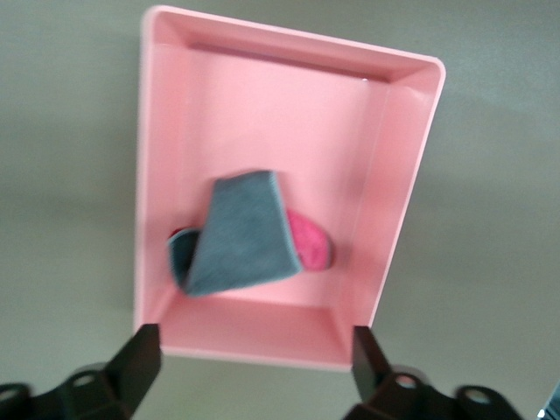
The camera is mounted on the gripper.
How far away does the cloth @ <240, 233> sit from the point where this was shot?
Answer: About 38.8 cm from the camera.
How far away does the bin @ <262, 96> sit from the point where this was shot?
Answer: About 37.4 cm from the camera.
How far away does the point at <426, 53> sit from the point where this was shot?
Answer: About 36.5 cm from the camera.
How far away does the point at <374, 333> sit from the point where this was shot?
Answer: About 48.4 cm from the camera.
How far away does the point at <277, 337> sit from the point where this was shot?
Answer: About 39.8 cm from the camera.
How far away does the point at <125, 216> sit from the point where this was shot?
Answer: About 41.3 cm from the camera.
